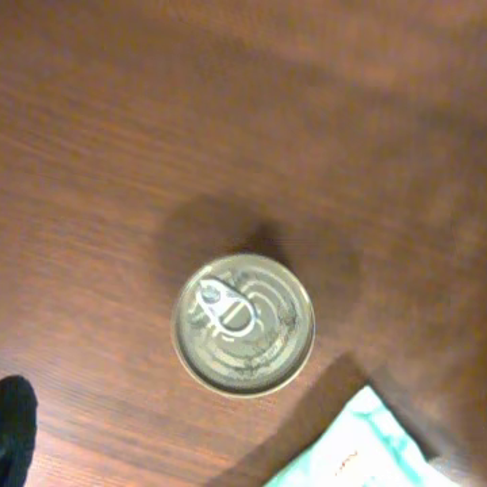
the mint wipes pack target offset from the jaw tips - right 2.0 inches, down 5.5 inches, forward 3.8 inches
gripper tip distance to the small tin can - 5.6 inches
